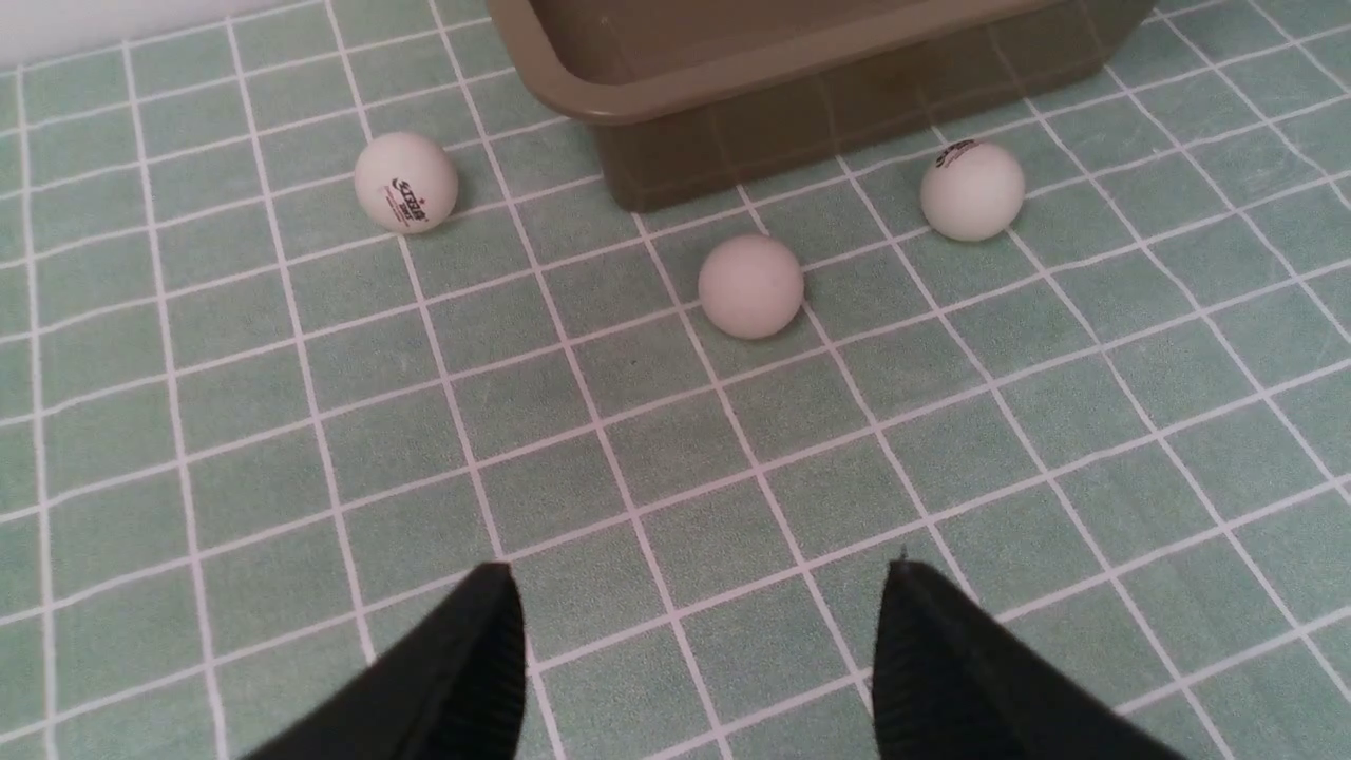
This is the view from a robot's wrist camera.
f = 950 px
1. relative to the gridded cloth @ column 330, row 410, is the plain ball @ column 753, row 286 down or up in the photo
up
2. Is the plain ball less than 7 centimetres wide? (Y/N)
Y
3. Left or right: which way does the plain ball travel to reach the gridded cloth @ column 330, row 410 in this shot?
left
